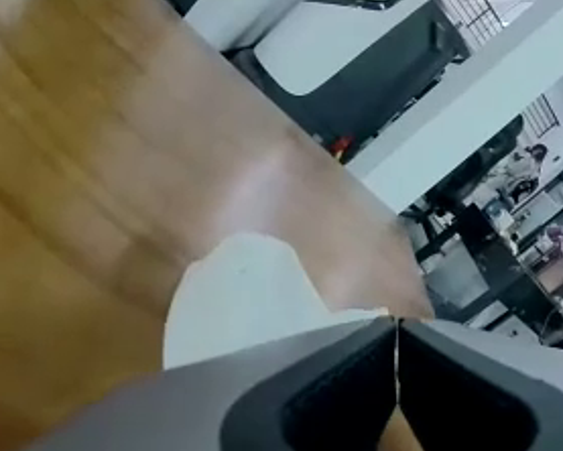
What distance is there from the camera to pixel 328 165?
541 mm

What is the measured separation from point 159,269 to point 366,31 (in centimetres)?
129.0

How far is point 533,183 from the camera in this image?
248.9 cm

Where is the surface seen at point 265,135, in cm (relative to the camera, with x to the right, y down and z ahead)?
(-2.7, -12.7, 43.8)

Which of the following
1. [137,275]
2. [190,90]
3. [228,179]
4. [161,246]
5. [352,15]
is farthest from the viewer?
[352,15]

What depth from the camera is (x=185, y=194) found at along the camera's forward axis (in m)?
0.267

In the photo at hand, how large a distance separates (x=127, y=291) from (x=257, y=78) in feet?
4.359

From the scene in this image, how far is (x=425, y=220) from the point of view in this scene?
2199 millimetres

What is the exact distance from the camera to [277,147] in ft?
1.452

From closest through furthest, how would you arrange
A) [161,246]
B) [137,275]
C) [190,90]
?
[137,275] → [161,246] → [190,90]

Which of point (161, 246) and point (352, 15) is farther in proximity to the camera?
point (352, 15)

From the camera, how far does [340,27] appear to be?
1.125 metres

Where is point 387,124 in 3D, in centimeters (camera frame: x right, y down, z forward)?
(46.9, -46.5, 130.4)

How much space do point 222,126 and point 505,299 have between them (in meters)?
1.091

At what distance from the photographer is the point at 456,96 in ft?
2.653

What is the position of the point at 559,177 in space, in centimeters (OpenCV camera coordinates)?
(655.5, -96.4, 525.8)

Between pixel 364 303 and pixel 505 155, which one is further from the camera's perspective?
pixel 505 155

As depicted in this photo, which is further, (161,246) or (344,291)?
(344,291)

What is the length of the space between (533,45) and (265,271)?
108.7 centimetres

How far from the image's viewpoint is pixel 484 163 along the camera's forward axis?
5.169 feet

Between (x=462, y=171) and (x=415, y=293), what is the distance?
166.7cm

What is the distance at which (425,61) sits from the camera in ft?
3.635

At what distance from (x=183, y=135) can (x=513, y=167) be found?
342.2 centimetres
